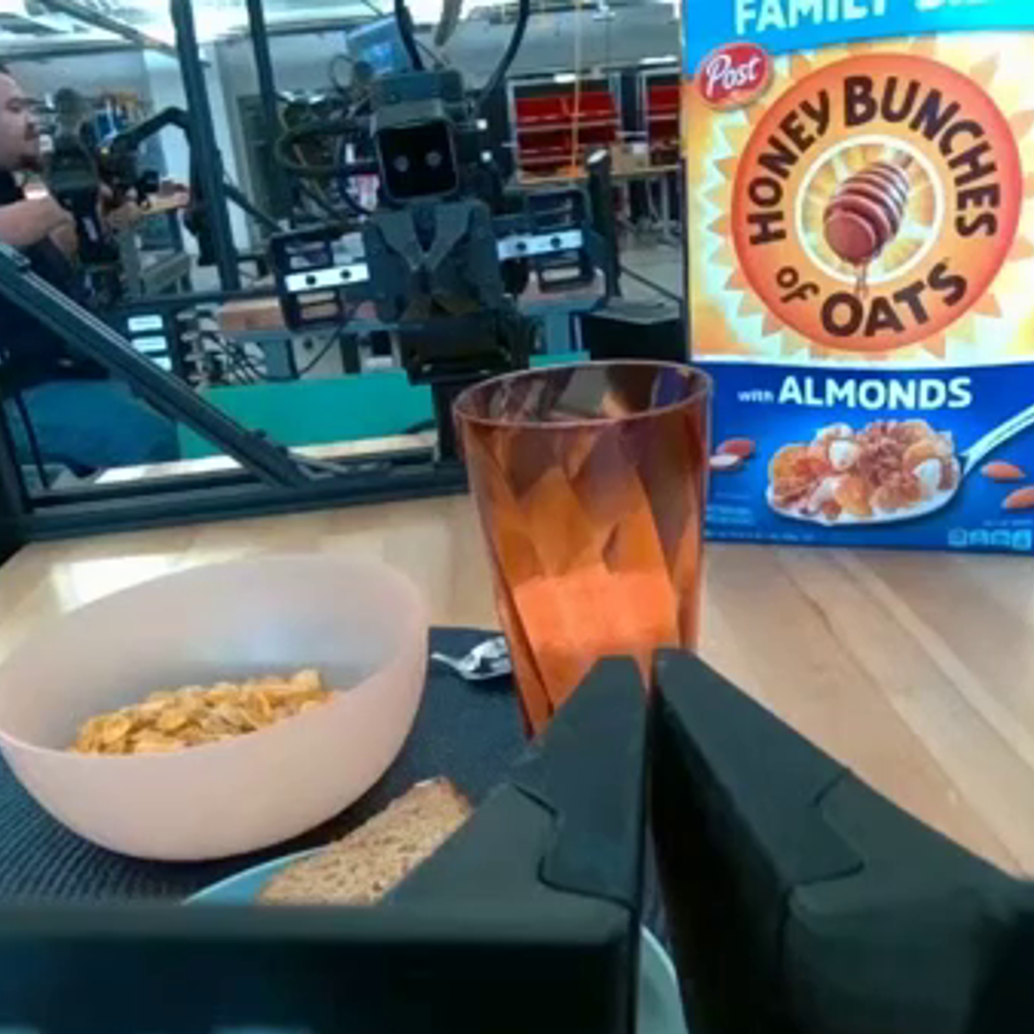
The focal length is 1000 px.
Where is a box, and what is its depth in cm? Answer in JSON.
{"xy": [885, 111], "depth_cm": 48.3}
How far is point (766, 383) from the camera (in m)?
0.57
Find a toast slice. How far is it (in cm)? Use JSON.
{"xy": [350, 873], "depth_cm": 31.4}
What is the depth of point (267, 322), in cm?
209.0
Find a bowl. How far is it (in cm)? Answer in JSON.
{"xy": [255, 616], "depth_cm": 48.2}
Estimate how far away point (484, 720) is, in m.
0.45
